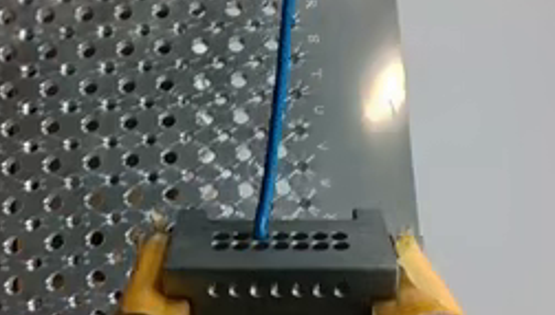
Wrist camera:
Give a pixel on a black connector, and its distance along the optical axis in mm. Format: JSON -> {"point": [278, 265], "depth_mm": 115}
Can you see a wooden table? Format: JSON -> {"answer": false}
